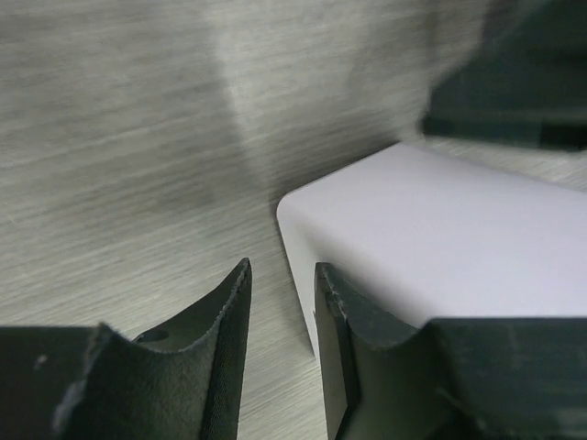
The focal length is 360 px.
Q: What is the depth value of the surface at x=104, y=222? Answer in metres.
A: 0.156 metres
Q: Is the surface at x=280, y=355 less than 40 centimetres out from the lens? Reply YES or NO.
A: YES
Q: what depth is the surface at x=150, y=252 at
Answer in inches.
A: 6.7 inches
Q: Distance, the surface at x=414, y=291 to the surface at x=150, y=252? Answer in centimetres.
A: 12.2 centimetres
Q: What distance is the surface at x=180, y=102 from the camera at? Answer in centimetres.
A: 14.9 centimetres
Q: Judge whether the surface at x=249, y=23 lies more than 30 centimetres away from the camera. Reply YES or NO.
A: NO
